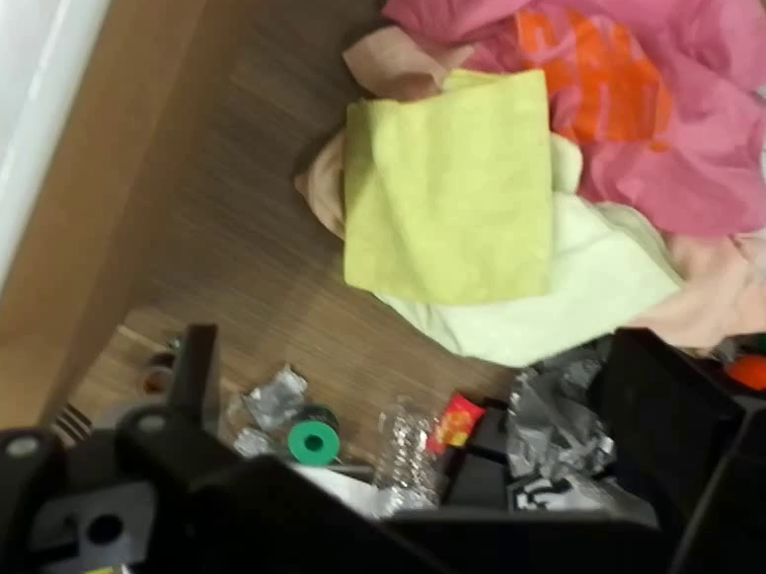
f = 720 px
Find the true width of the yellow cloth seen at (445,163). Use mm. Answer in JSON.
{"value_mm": 161}
